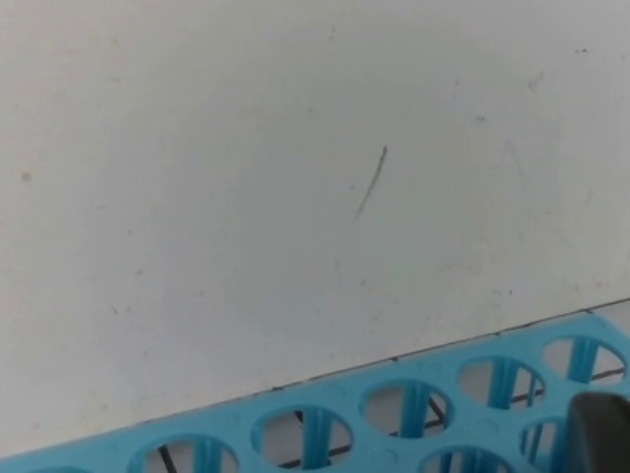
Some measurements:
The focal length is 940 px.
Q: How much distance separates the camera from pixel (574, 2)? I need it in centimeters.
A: 33.8 centimeters.
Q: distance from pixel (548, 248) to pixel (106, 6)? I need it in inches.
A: 8.3 inches.
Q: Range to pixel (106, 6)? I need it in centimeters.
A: 27.5 centimeters.
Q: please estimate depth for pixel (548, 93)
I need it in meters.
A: 0.355 meters.
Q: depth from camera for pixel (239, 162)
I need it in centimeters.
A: 31.9 centimeters.
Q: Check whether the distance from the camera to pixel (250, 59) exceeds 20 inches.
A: No.
